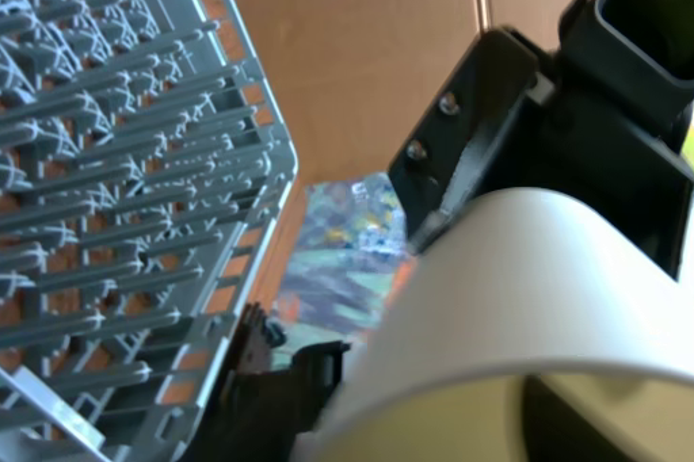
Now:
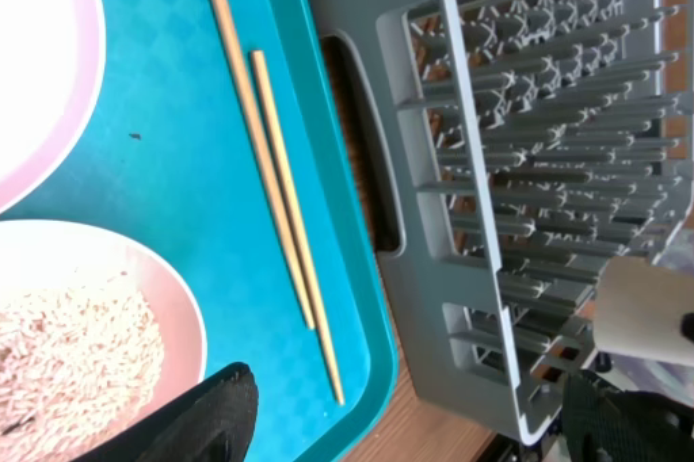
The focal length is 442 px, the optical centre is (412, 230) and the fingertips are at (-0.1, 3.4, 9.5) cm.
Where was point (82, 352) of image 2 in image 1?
out of view
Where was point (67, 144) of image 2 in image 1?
out of view
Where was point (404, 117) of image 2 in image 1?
out of view
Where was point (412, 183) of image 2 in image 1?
out of view
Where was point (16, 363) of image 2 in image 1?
out of view
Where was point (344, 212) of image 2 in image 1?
out of view
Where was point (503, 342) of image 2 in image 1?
[44, 410]
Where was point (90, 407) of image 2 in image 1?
out of view
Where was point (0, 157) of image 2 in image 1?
out of view
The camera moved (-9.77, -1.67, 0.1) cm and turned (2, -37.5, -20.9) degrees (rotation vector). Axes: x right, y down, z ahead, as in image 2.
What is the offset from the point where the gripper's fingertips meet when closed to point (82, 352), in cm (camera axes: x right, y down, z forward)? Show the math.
In image 1: out of view, so can't triangulate
Depth by eye ≈ 18.9 cm
Right of the camera ≈ -14.3 cm
Down from the camera ≈ 5.3 cm
Offset = (right, down, depth) - fingertips = (-14.3, 5.3, 18.9) - (-0.1, 3.4, 9.5) = (-14.2, 1.9, 9.4) cm
Would the fingertips close on that exact spot? no
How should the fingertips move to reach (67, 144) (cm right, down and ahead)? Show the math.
In image 1: out of view, so can't triangulate
Depth by eye ≈ 18.0 cm
Right of the camera ≈ -14.3 cm
Down from the camera ≈ -3.6 cm
Offset = (right, down, depth) - fingertips = (-14.3, -3.6, 18.0) - (-0.1, 3.4, 9.5) = (-14.2, -7.0, 8.5) cm
Would the fingertips close on that exact spot? no
